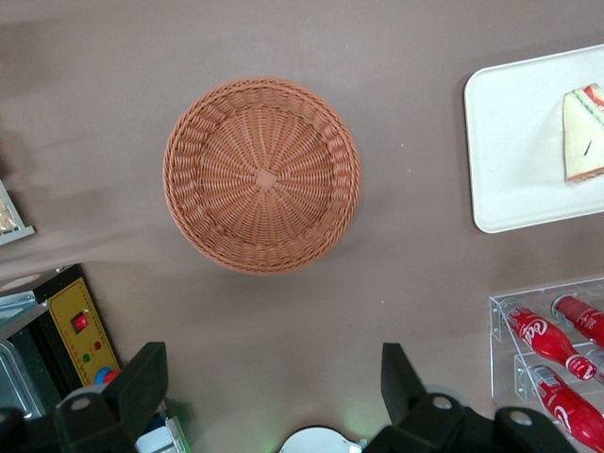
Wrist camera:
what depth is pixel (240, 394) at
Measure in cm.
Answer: 70.1
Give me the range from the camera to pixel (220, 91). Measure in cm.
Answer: 51.5
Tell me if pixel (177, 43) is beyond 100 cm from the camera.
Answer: No.
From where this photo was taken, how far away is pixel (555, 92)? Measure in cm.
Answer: 57.4
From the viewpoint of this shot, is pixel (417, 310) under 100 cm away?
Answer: Yes.
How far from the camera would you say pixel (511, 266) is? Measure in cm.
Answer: 65.0
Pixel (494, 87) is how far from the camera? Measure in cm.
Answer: 57.0
